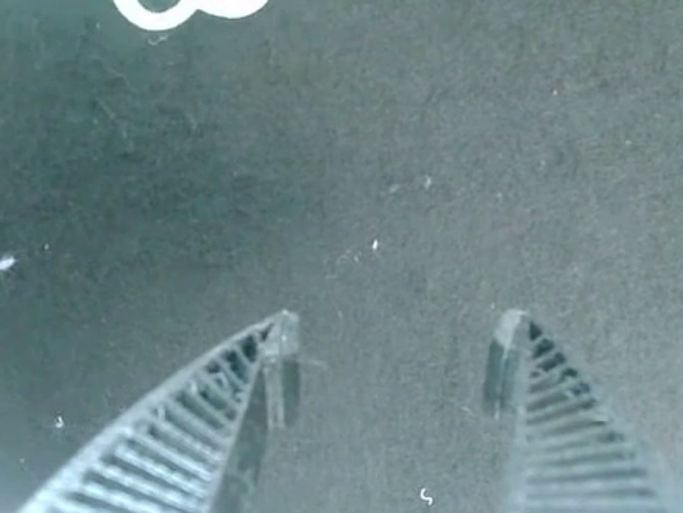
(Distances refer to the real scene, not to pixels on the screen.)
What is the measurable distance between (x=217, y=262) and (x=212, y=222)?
1.4cm

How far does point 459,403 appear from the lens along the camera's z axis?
217 mm

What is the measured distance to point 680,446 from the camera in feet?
0.678

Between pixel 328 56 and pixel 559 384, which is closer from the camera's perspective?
pixel 559 384

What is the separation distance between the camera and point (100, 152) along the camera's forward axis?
0.239 metres

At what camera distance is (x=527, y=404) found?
10.7 cm

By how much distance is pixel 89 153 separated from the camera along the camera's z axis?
0.240 m

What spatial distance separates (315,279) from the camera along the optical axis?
0.226 meters

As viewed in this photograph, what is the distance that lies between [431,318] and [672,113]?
9.7 cm

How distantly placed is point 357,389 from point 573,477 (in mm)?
133

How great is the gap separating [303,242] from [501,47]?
0.089 meters

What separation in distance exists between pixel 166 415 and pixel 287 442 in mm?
124

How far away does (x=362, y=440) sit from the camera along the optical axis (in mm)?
221

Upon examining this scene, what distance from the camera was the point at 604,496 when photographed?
0.089 m

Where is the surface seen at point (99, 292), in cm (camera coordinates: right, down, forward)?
(-8.1, 1.2, 23.6)

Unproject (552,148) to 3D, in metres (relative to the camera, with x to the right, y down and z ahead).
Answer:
(0.066, -0.034, 0.218)

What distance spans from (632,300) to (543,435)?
0.127 metres

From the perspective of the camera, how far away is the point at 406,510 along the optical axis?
217 millimetres

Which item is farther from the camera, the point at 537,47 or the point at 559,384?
the point at 537,47

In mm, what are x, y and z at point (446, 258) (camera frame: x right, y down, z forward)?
(33, 0, 220)
